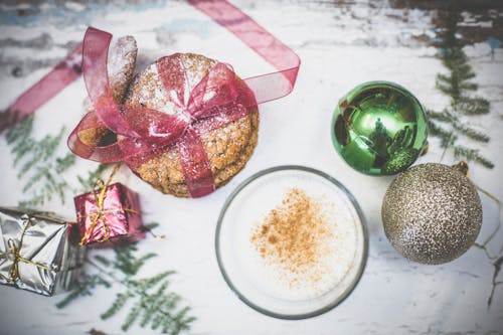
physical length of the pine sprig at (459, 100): 96 millimeters
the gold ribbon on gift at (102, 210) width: 36 millimeters
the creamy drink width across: 91 millimeters
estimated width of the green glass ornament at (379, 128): 55 millimeters
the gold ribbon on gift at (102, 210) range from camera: 369 millimeters
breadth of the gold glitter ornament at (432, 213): 54 millimeters
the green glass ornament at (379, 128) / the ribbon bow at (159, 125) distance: 125 millimeters
